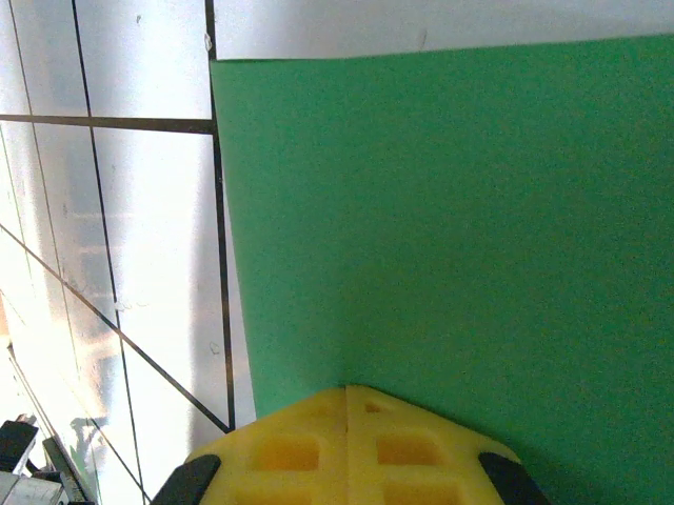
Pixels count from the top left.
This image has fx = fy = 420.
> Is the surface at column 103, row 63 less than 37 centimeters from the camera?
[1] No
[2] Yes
[2]
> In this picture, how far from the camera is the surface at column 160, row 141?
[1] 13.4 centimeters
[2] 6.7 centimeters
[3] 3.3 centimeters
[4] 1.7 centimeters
[1]
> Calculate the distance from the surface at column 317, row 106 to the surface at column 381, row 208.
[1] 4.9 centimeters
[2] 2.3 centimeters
[2]
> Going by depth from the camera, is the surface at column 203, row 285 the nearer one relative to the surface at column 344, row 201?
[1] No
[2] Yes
[1]
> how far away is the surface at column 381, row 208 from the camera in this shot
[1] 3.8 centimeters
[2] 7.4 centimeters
[2]
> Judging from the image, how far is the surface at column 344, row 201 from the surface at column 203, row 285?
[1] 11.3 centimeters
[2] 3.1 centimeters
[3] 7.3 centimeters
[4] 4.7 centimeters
[3]
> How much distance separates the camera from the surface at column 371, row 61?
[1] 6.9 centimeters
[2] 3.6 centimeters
[1]
